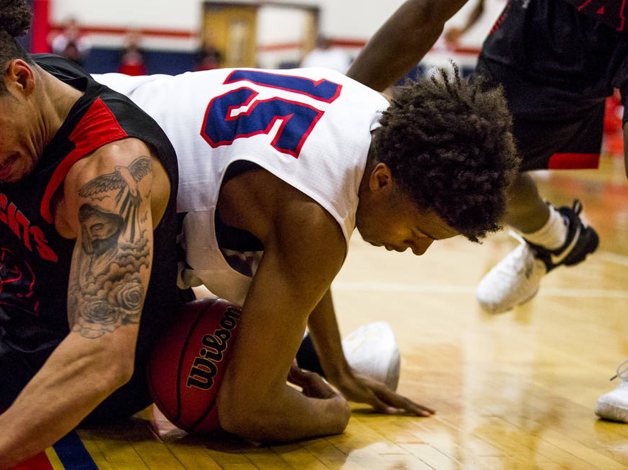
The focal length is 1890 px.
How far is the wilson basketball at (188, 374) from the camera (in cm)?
312.4
